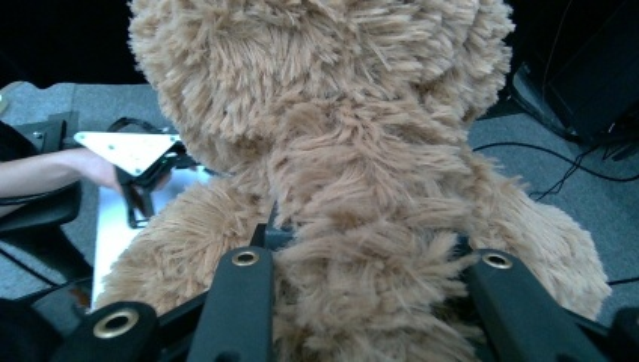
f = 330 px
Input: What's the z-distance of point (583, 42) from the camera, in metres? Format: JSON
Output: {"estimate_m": 1.35}
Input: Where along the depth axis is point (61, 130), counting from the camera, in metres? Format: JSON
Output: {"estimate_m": 1.38}
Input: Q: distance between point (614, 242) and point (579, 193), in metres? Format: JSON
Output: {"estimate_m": 0.22}
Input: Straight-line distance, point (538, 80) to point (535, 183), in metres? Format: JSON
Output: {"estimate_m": 0.53}
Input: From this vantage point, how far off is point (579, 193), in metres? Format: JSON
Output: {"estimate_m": 1.39}
